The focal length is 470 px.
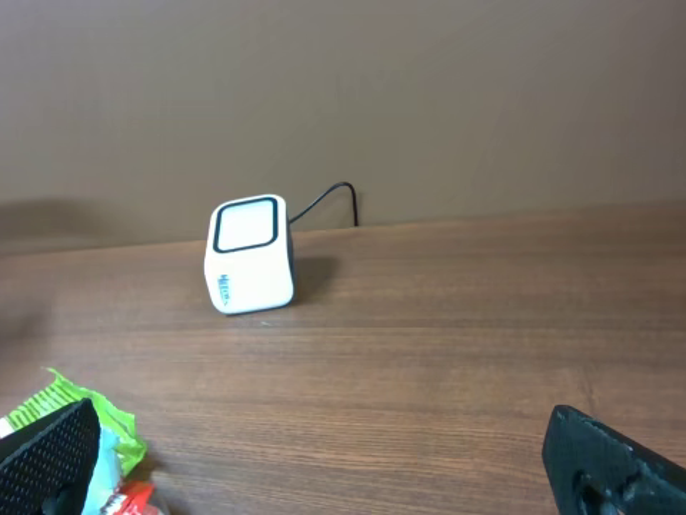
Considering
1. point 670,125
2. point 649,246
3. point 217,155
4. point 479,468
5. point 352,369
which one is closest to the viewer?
point 479,468

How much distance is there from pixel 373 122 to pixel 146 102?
30.7 centimetres

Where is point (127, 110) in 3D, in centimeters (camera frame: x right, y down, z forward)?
(-29.5, -20.1, 61.9)

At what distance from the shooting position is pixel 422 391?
1.154 feet

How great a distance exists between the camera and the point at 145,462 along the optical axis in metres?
0.329

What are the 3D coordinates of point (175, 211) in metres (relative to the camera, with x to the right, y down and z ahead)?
(-0.252, -0.070, 0.684)

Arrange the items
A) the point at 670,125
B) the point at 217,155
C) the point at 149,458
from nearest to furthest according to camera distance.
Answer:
the point at 149,458
the point at 670,125
the point at 217,155

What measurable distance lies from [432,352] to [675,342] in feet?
0.585

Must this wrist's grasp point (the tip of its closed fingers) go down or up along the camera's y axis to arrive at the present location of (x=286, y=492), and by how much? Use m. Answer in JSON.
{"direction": "down", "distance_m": 0.114}

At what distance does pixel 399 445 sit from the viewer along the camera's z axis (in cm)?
31.1

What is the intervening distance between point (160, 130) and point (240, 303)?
30.1 centimetres

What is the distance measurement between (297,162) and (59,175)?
0.387 meters

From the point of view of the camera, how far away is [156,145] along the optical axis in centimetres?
63.6

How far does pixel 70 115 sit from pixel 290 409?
0.550 meters

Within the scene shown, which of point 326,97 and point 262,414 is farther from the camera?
point 326,97

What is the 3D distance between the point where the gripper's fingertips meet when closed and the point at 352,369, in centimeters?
29.6

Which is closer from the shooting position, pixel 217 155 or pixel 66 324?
pixel 66 324

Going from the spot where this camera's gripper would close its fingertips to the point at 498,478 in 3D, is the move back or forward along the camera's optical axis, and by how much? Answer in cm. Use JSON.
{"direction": "forward", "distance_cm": 18.4}

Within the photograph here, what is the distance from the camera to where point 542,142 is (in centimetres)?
54.4

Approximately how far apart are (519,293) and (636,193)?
23.7 centimetres

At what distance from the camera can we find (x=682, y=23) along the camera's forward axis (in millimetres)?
466

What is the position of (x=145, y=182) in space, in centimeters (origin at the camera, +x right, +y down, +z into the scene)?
(-29.2, -11.1, 66.9)

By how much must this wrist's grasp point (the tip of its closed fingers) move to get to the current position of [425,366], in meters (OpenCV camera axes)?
(0.070, 0.053, 0.281)

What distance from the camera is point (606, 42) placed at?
0.484m

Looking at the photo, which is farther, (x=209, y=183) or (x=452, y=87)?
(x=209, y=183)

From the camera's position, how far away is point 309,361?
403 millimetres

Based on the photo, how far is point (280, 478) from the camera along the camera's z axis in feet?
0.989
